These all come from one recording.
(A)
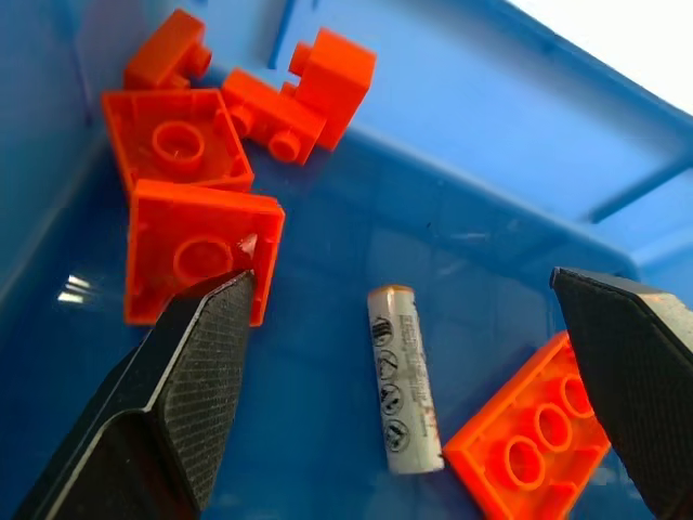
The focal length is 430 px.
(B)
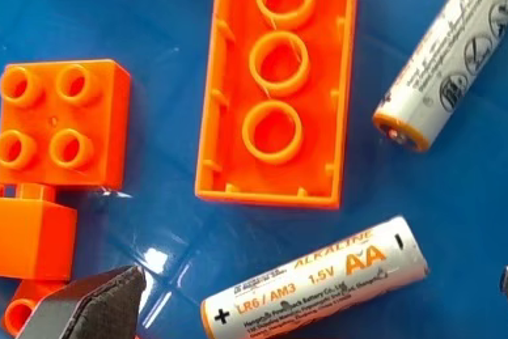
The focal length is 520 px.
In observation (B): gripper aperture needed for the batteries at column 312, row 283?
The batteries at column 312, row 283 has a width of 14 millimetres.

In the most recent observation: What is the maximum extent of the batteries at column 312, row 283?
The overall length of the batteries at column 312, row 283 works out to 51 millimetres.

